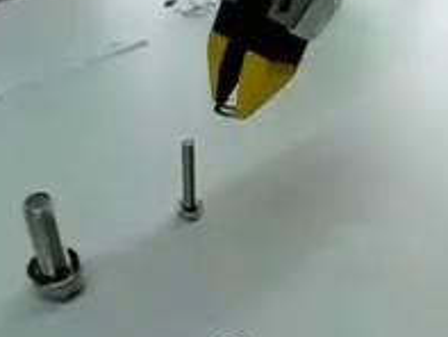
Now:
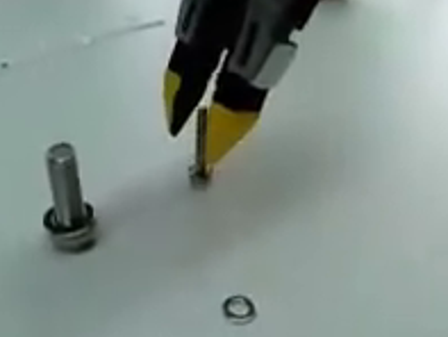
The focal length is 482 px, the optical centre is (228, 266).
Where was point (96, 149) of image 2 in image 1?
[77, 195]
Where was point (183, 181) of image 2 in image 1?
[171, 216]
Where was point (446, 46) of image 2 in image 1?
[437, 45]
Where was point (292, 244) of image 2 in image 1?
[287, 276]
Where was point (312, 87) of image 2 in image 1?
[302, 101]
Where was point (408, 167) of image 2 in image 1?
[405, 181]
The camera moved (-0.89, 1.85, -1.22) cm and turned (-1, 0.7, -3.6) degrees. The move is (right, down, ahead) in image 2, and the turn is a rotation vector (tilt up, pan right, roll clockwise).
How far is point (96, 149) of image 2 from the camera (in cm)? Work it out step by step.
Same point in image 1: (77, 195)
Lens distortion: too large to triangulate
Depth ≈ 38.8 cm
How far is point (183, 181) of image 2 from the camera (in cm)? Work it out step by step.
Same point in image 1: (171, 216)
Lens distortion: small
Corrected for the turn = (171, 216) rotated by (1, -0.7, 3.6) degrees = (168, 204)
Shift in y = 204 - 181 = 23 px
Pixels from centre = 204 - 266 = -62 px
Depth = (focal length × move down - pixels from centre × move ahead) / shift = (482 × 1.85 - (-62) × (-1.22)) / 23 = (891.7 - 75.64) / 23 = 816.06 / 23 = 35.5 cm
